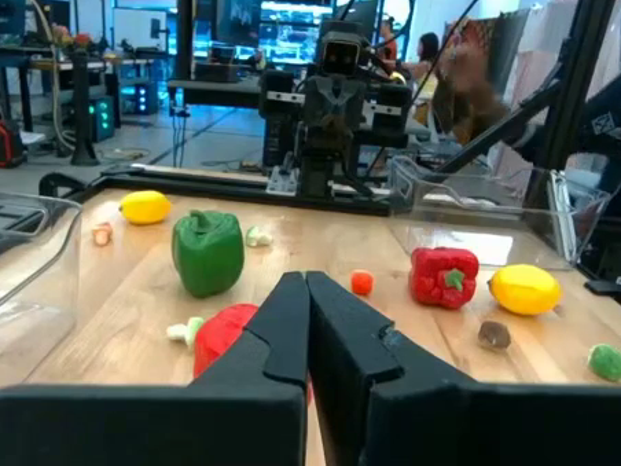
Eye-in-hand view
If this photo were printed on thin paper and viewed through the back against a light, would the green pepper at pixel <208, 237> appear to the left or right of the red pepper at pixel <443, 265>? -> Right
If you stuck a marker halfway between the red pepper at pixel <443, 265> and the green pepper at pixel <208, 237>, which side of the marker would the green pepper at pixel <208, 237> be on, left or right? -> Left
